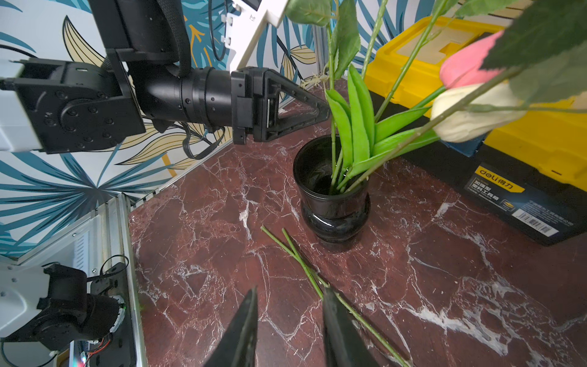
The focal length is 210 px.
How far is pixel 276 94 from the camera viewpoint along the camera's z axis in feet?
0.687

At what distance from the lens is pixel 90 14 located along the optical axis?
1.217 ft

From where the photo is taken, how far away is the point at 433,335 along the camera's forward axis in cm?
27.9

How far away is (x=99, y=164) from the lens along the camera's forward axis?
0.520 metres

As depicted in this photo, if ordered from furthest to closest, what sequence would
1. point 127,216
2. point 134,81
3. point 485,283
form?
point 127,216, point 485,283, point 134,81

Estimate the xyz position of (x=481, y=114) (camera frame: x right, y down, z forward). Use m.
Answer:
(0.115, -0.037, 0.122)

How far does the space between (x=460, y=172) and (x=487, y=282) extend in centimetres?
15.4

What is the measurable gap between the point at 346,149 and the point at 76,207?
71.4 cm

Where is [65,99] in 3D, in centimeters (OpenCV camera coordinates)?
(-18.0, -6.1, 16.6)

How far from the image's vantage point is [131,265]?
449mm

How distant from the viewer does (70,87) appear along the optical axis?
0.164m

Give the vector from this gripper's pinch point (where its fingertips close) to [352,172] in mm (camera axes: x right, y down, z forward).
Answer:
(74, -59, 144)

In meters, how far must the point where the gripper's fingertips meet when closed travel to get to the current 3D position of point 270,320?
0.289

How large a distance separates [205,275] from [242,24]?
0.390 meters

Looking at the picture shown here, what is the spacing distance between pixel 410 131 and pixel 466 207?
0.904 ft

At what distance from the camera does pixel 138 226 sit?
510 millimetres

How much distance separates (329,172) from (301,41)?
512mm

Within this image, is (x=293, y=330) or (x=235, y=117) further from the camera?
(x=293, y=330)

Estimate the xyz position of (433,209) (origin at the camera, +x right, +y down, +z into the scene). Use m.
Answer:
(0.258, 0.048, 0.367)

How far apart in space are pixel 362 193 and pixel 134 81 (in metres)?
0.266

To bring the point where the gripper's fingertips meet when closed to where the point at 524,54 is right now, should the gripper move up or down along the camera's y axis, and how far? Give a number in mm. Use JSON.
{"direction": "up", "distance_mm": 88}

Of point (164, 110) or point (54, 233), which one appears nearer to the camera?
point (164, 110)

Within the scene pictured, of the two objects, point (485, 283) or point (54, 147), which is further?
point (485, 283)

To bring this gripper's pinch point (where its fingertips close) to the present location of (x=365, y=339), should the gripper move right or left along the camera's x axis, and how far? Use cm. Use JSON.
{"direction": "right", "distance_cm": 10.9}

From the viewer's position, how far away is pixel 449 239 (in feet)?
1.099

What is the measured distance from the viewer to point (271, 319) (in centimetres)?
33.4

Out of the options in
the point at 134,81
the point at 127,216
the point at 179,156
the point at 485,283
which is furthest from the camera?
the point at 179,156
